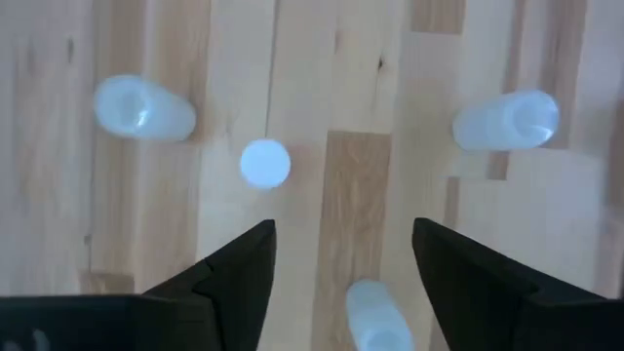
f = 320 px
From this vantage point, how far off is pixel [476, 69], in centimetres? about 22.3 centimetres
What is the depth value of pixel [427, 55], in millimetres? about 222 millimetres
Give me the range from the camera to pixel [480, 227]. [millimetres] about 232 millimetres
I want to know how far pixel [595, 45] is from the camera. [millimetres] about 224 millimetres
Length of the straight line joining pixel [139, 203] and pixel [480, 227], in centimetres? about 24.8 centimetres
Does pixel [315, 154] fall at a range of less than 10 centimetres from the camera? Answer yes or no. no
